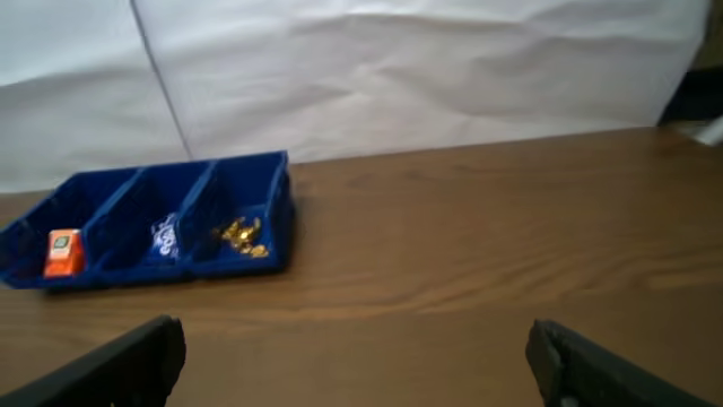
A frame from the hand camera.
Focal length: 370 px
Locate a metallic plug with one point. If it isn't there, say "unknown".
unknown
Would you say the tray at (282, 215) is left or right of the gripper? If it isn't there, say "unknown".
Left
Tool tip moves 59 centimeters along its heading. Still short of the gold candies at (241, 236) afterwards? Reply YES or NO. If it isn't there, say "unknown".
NO
